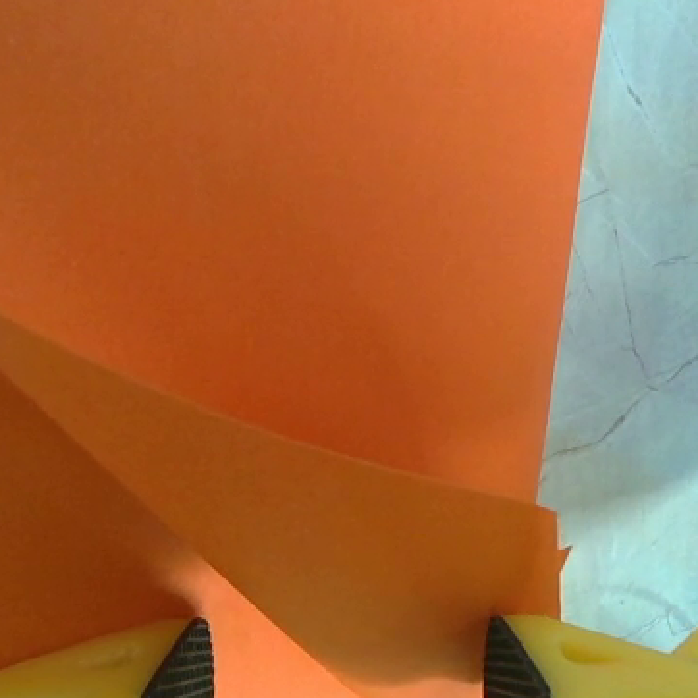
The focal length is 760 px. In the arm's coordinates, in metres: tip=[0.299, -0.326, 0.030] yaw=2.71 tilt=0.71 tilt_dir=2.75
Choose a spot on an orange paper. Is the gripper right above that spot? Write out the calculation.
Orange paper: at (153, 218)
Where the gripper would land: (322, 634)
Gap right in the picture ≈ -0.013 m
Gap up in the picture ≈ 0.055 m
Picture right, in the arm's axes = (cos(yaw), sin(yaw)) = (cos(2.71), sin(2.71)) = (-0.908, 0.418)
Picture up, in the arm's axes = (-sin(yaw), cos(yaw)) = (-0.418, -0.908)
Move = gap right × picture right + gap up × picture up = -0.013 × (-0.908, 0.418) + 0.055 × (-0.418, -0.908) = (-0.011, -0.055) m
New position = tip + move = (0.299, -0.326) + (-0.011, -0.055) = (0.288, -0.381) m
Distance to move = √((-0.011)² + (-0.055)²) = 0.056 m
Lined up (within 0.02 m)? 0.056 ≥ 0.02, so no
